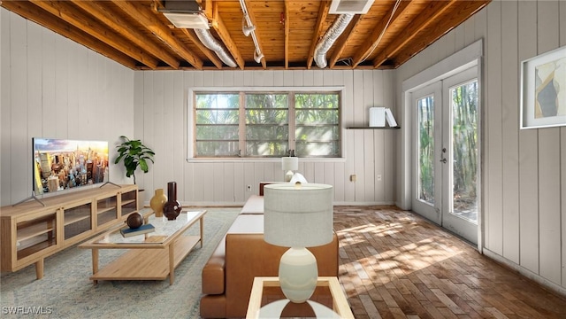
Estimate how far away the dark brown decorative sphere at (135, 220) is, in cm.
261.5
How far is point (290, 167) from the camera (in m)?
4.391
